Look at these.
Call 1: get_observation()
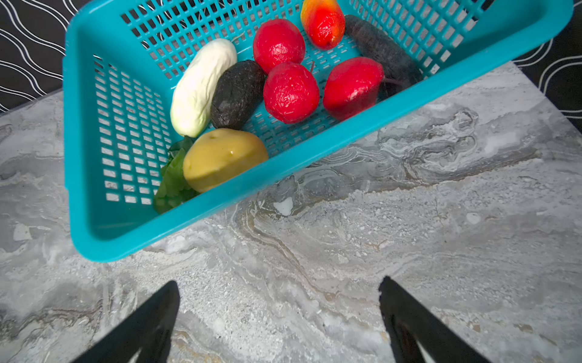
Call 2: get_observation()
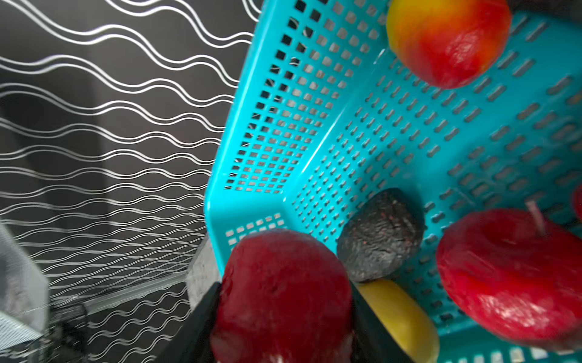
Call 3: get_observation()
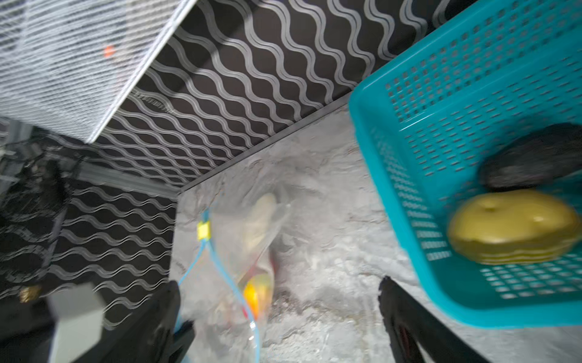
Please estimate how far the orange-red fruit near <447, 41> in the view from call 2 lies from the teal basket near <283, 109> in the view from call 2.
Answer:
12.2 cm
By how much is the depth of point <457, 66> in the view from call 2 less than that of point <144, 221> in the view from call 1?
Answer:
5.5 cm
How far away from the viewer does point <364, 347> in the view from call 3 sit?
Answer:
28.0 cm
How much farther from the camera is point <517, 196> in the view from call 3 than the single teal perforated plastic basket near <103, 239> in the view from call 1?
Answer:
6.8 cm
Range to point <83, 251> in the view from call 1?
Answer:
12.8 cm
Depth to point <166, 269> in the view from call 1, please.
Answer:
22.4 cm
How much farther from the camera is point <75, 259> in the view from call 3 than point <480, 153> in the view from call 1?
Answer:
32.8 cm
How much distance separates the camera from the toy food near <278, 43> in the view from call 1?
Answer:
22.1 cm
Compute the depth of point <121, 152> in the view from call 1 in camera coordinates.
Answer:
18.5 cm
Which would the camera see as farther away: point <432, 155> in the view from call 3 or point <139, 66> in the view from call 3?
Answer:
point <432, 155> in the view from call 3
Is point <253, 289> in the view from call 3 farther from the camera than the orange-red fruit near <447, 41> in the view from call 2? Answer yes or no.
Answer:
yes
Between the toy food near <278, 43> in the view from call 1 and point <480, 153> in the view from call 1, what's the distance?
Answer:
23.4 cm
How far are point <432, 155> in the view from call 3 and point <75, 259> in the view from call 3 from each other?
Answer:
82.9 cm
